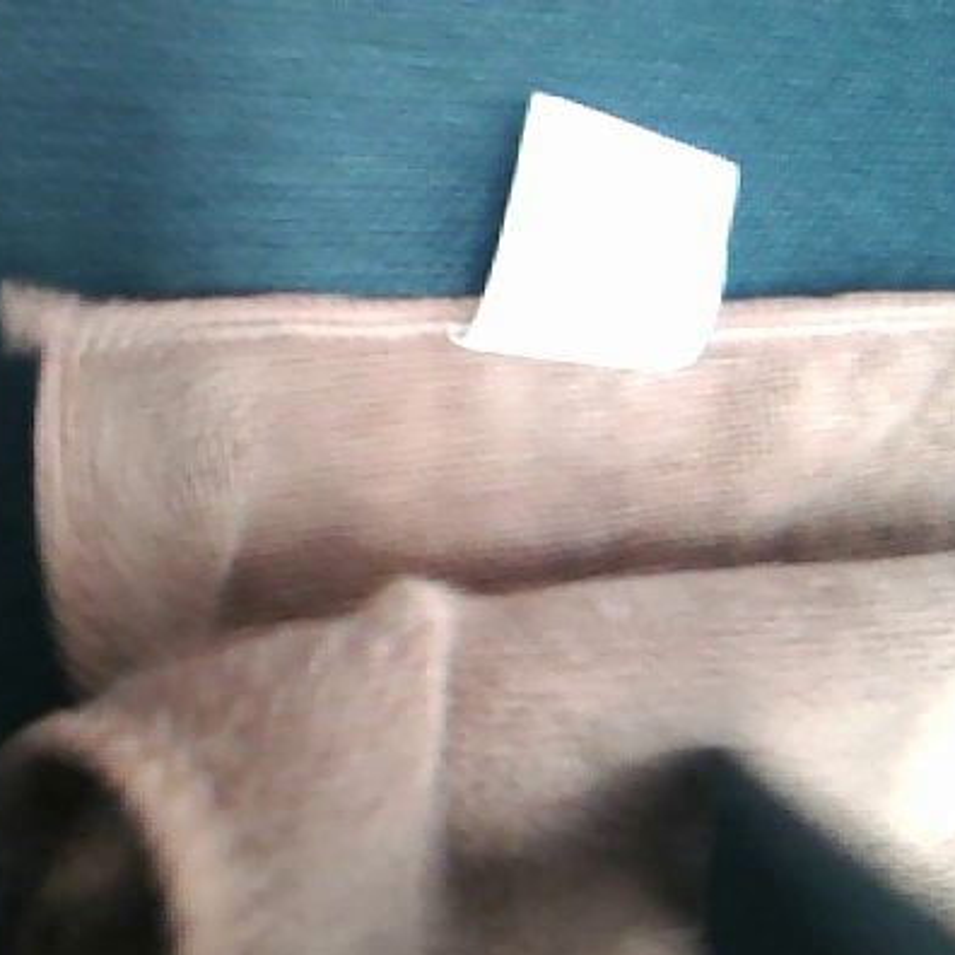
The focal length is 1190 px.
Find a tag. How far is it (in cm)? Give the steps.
Pixel: (604, 230)
Opposite edges: (577, 363), (646, 132)
Size in pixels = √((646 - 577)² + (363 - 132)²) = 241 px
Real size ≈ 3.1 cm
Depth = focal length · real size / size in pixels = 1190 · 3.1 / 241 = 15.3 cm
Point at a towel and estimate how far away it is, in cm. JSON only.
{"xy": [584, 628], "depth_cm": 11.0}
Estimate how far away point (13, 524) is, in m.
0.119
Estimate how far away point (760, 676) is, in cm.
11.4
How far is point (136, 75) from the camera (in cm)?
12.3
